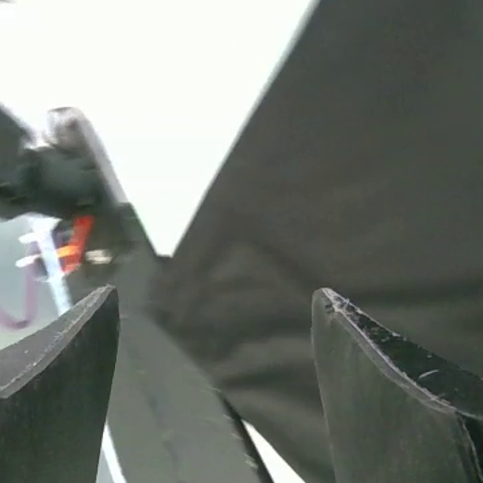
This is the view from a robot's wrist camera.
What's the along-axis gap between the gripper tips and the cloth seen at 454,153?
The cloth seen at 454,153: 138 mm.
How far left or right of the fingertips is the cloth seen at 454,153?
132 mm right.
